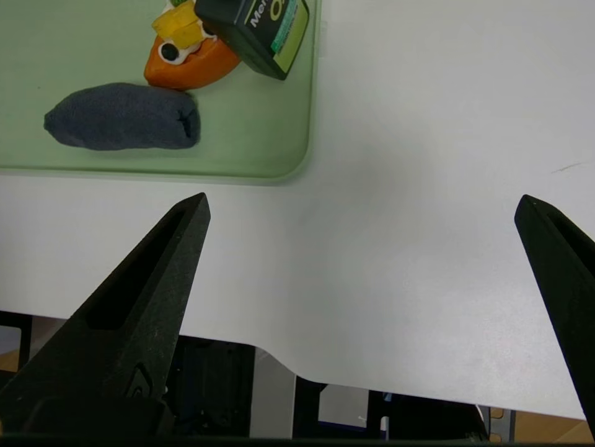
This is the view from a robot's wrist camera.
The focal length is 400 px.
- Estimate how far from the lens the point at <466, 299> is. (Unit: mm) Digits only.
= 308
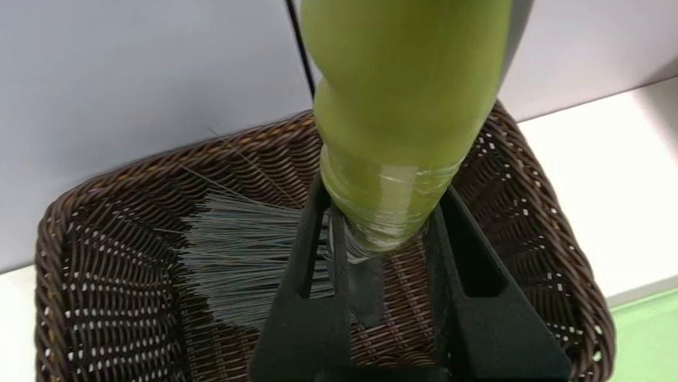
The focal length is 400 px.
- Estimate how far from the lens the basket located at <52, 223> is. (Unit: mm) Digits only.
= 246
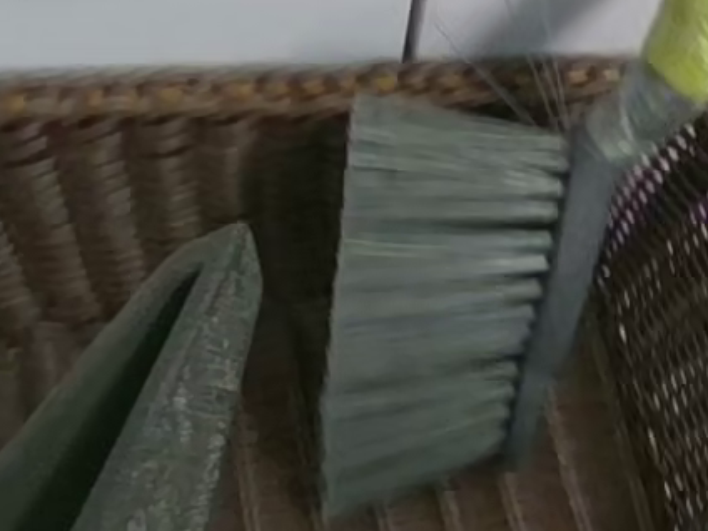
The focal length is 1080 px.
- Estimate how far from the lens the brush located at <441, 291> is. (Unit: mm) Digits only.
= 298
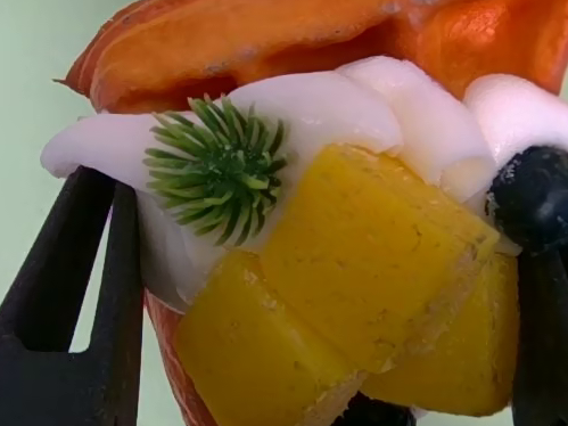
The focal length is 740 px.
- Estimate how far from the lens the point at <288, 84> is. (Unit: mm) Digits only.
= 102
